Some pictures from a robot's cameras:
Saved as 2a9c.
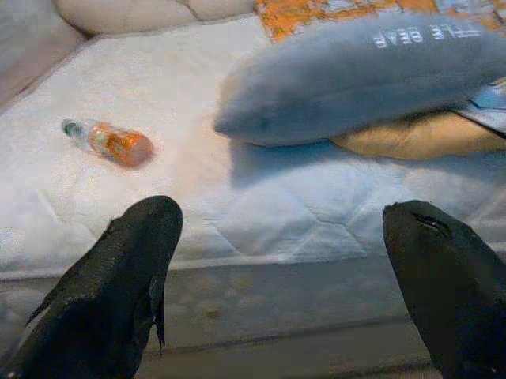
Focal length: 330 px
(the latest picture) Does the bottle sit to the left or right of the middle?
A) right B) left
B
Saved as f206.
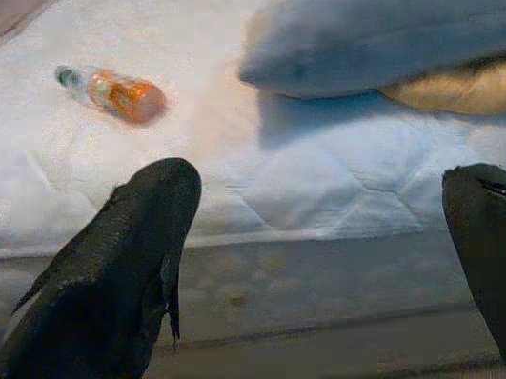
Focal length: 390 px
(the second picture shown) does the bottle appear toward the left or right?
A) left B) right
A
